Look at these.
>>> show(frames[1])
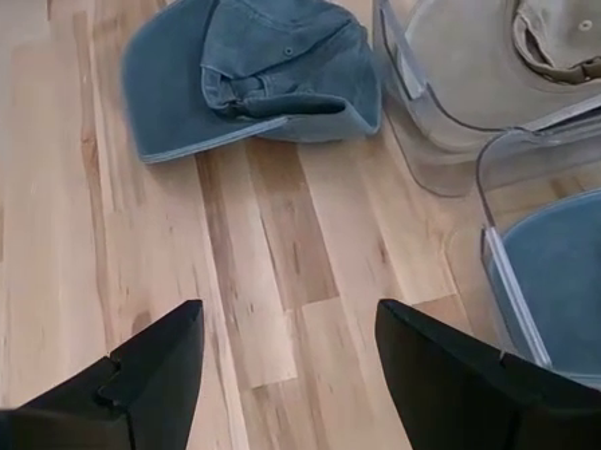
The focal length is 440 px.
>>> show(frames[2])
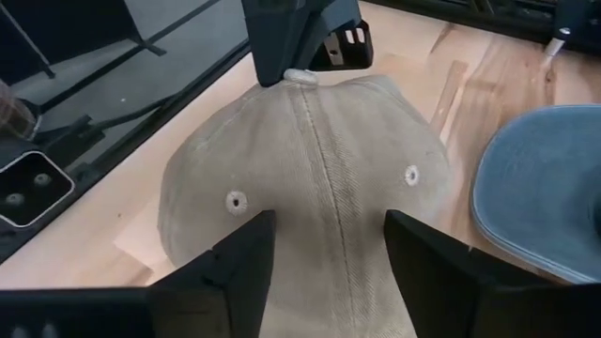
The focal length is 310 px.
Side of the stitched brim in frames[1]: left.
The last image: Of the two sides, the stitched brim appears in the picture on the right.
